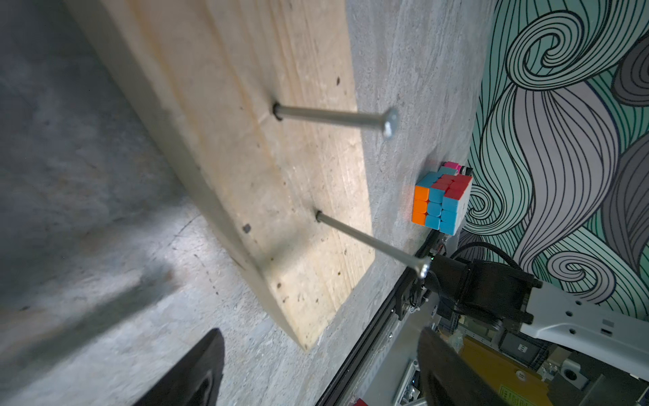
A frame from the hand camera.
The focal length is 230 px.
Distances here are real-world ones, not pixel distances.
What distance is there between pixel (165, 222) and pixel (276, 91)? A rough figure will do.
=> They're about 7 cm apart.
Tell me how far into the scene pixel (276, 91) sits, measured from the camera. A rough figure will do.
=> Roughly 7 cm.
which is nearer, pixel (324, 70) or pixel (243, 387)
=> Pixel (324, 70) is closer.
